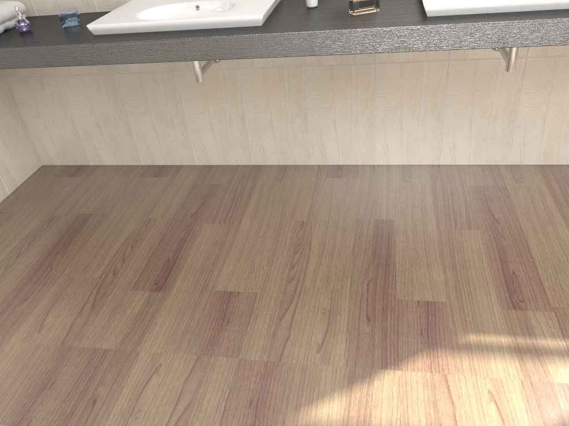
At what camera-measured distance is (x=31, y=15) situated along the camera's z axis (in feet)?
7.37

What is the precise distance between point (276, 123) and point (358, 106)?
0.39 meters

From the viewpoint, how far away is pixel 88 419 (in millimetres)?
1389

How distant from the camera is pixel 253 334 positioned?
5.22 ft

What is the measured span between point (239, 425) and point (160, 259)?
32.3 inches

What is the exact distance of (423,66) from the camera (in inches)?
82.3

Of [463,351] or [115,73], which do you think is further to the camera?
[115,73]

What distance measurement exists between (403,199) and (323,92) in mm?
604

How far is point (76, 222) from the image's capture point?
7.33 feet

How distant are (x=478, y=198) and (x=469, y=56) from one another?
23.3 inches

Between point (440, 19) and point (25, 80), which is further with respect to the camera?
point (25, 80)

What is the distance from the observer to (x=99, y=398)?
4.74 feet

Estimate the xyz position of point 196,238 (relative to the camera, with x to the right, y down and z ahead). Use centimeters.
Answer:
(-37, 11, 204)

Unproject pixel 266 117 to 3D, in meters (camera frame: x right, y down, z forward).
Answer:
(-0.09, -0.46, 2.35)

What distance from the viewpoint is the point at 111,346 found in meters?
1.60

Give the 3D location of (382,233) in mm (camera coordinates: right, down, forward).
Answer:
(387, 83, 1954)

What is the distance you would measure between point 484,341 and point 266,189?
1.18 metres

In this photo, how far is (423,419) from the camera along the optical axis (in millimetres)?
1295

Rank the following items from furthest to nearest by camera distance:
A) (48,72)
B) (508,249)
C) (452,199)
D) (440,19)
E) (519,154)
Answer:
(48,72) > (519,154) > (452,199) > (508,249) > (440,19)

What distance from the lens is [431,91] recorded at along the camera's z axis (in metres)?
2.15

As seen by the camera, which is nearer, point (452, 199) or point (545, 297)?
point (545, 297)

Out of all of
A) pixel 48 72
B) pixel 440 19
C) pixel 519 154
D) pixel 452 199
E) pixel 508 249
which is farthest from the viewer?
pixel 48 72

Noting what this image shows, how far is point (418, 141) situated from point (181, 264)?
121 cm
